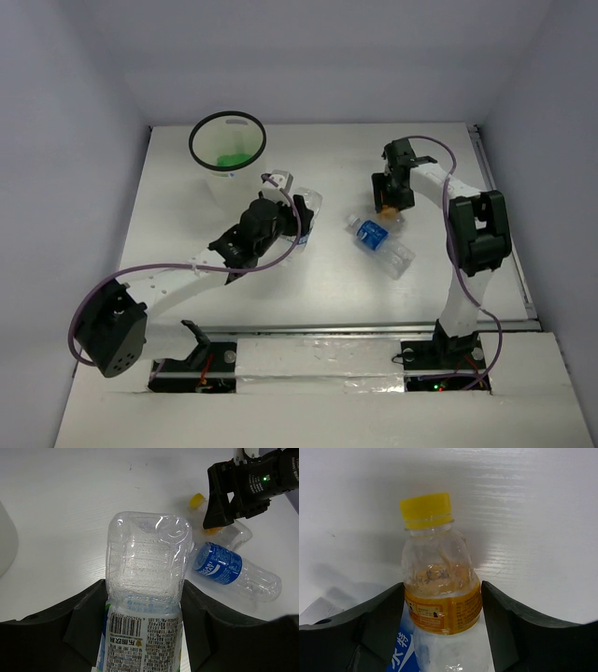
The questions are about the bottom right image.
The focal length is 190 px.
true distance the yellow-cap bottle near (439, 583) to the point at (385, 474)	3.3 inches
camera range gap the point at (473, 565) over the point at (426, 562)	1.7 inches
depth to the point at (330, 511)	5.5 inches
the yellow-cap bottle near (439, 583) distance from viewpoint	4.6 inches
distance from the point at (426, 562) to the point at (499, 499)	2.8 inches
farther item, the point at (323, 583) vs the point at (385, 474)	the point at (323, 583)
